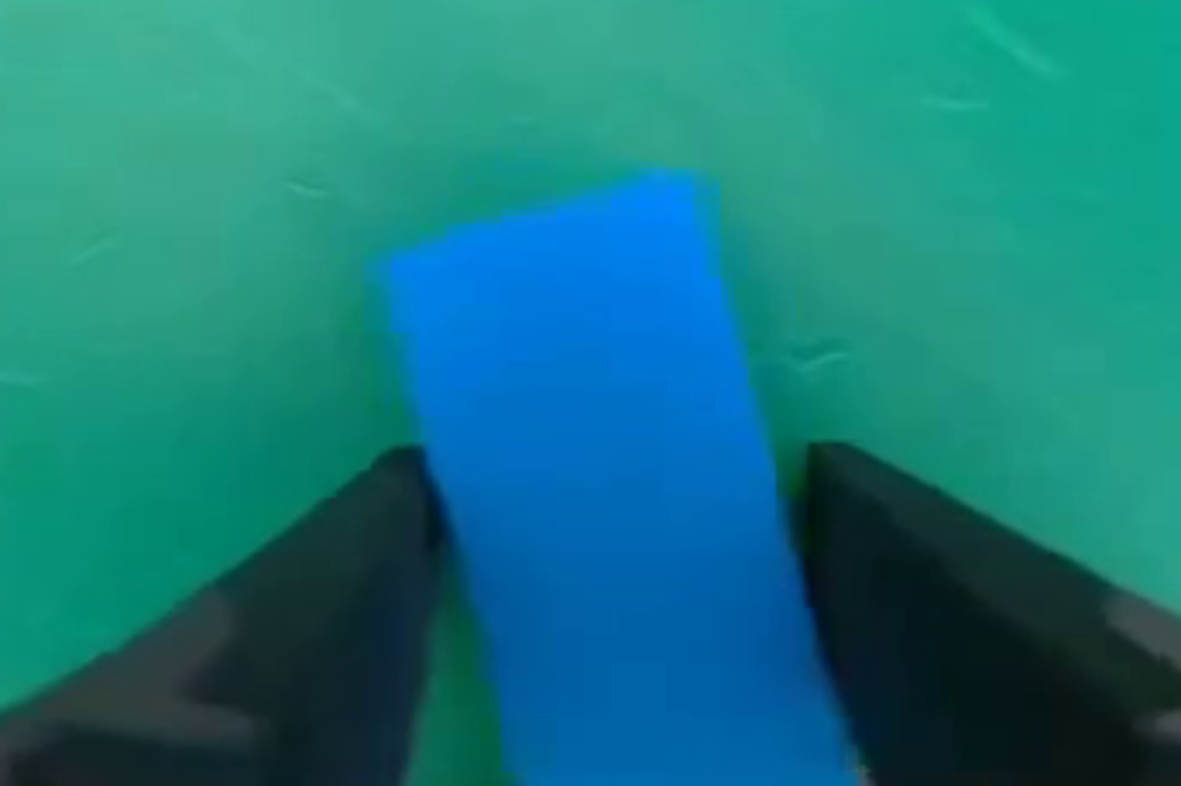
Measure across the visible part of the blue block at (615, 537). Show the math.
Physical span ≈ 2.9 cm
Edge pixels: (467, 578), (778, 493)
Span in the image = sqrt((778 - 467)^2 + (578 - 493)^2) = 322 px
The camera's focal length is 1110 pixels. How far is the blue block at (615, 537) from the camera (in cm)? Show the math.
Distance = focal length * physical span / span in the image = 1110 * 2.9 / 322 = 10.0 cm
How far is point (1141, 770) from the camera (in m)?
0.057
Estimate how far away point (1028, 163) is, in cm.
12.1
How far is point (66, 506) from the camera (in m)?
0.117
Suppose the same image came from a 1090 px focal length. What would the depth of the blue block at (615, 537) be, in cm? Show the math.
Distance = focal length * physical span / span in the image = 1090 * 2.9 / 322 = 9.8 cm
